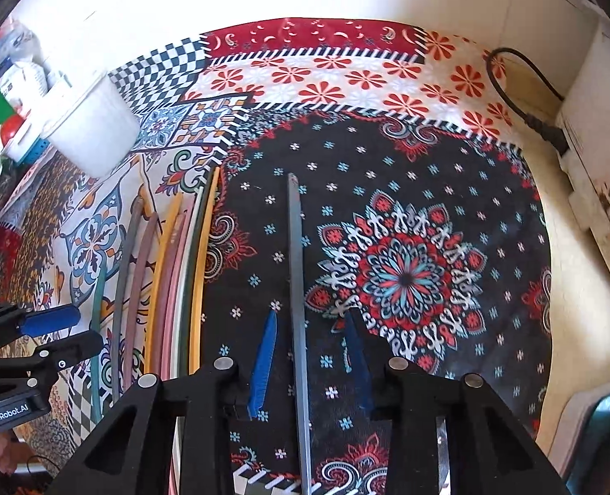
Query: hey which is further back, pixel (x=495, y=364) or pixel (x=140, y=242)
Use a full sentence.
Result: Between pixel (x=495, y=364) and pixel (x=140, y=242), the greater distance from the camera belongs to pixel (x=140, y=242).
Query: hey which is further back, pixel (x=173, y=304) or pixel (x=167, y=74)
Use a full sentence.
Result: Between pixel (x=173, y=304) and pixel (x=167, y=74), the greater distance from the camera belongs to pixel (x=167, y=74).
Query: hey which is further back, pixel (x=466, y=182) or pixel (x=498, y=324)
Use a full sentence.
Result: Between pixel (x=466, y=182) and pixel (x=498, y=324), the greater distance from the camera belongs to pixel (x=466, y=182).
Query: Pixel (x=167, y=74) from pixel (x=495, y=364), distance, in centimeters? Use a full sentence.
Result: As the crow flies, pixel (x=167, y=74) to pixel (x=495, y=364) is 46.0cm.
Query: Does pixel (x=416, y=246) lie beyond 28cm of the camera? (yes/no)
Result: no
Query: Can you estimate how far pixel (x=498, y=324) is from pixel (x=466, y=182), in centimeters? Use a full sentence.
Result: distance from pixel (x=466, y=182) to pixel (x=498, y=324) is roughly 9.6cm
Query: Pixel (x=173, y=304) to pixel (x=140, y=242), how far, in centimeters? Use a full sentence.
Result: The distance of pixel (x=173, y=304) from pixel (x=140, y=242) is about 6.1cm.
